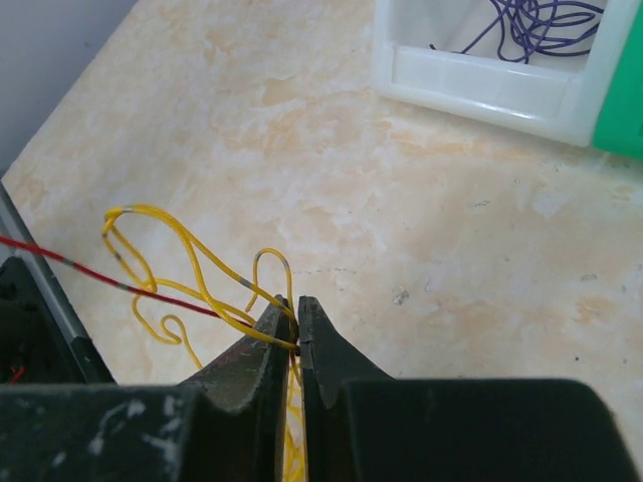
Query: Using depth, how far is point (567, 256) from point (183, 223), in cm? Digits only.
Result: 25.7
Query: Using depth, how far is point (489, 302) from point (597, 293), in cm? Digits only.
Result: 4.4
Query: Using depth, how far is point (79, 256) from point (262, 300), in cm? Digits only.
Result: 21.1
